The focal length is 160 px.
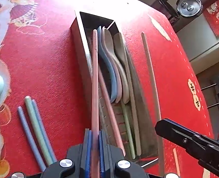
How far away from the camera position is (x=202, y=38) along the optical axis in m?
1.516

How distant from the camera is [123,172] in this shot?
0.075 m

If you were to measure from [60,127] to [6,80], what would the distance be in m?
0.098

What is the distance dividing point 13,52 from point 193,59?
1.846 m

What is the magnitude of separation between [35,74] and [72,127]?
0.306 ft

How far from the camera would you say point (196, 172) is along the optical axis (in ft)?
1.116

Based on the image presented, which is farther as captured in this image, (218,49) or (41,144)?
(218,49)

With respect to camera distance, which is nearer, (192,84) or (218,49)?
(192,84)

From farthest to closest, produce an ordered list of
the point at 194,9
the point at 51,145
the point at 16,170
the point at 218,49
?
the point at 218,49
the point at 194,9
the point at 51,145
the point at 16,170

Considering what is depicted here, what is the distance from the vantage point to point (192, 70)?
0.560 metres

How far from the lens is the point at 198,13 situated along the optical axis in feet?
3.817

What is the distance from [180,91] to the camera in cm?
42.8

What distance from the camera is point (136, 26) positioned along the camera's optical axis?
0.433 meters

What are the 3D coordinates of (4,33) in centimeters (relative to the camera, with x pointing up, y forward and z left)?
(9.1, 19.9, 16.6)

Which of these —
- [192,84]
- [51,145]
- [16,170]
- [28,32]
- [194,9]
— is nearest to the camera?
[16,170]

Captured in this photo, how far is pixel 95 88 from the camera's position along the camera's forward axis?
0.483 feet

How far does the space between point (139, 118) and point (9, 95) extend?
203mm

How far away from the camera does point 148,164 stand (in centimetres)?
20.6

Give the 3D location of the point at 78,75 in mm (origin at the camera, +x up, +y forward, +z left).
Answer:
(22, 250, 49)

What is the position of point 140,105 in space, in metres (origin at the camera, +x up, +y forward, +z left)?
(-0.027, 0.257, -0.052)

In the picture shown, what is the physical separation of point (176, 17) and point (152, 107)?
1211 millimetres

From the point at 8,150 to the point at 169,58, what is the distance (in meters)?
0.482

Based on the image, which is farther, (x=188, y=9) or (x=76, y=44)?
(x=188, y=9)
